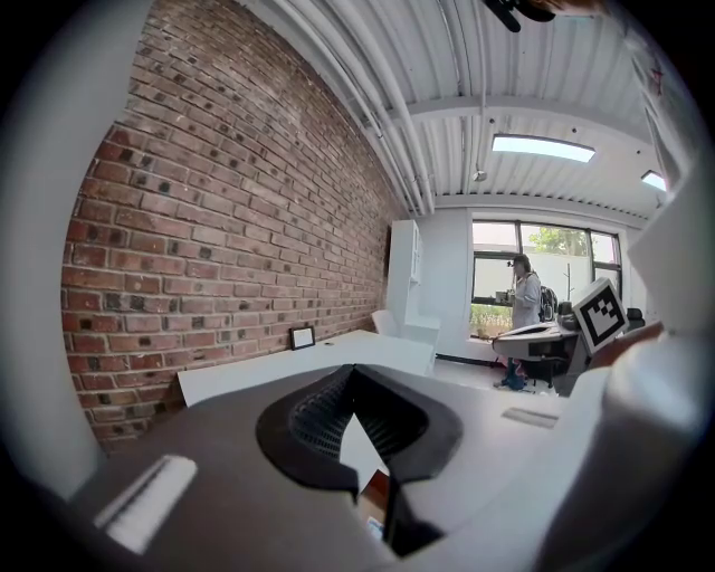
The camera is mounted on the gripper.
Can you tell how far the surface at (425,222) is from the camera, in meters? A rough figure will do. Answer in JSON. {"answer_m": 3.1}
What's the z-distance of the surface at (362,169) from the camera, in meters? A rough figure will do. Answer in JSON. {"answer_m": 1.3}
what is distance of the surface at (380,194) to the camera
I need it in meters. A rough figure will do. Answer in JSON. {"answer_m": 1.7}
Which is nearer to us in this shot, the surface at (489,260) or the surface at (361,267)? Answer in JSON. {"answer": "surface at (361,267)"}
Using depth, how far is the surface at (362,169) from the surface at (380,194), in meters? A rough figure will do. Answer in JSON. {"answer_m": 0.4}
